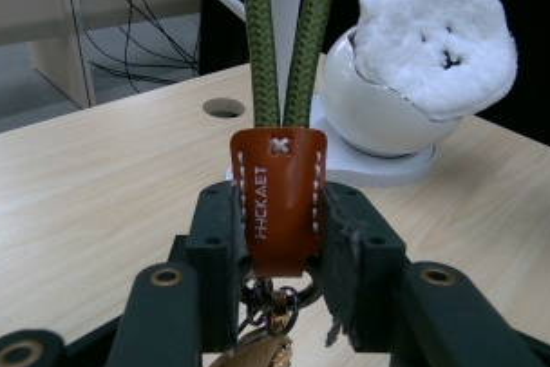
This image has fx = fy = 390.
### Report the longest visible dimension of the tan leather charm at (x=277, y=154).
0.034 m

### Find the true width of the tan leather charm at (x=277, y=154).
0.019 m

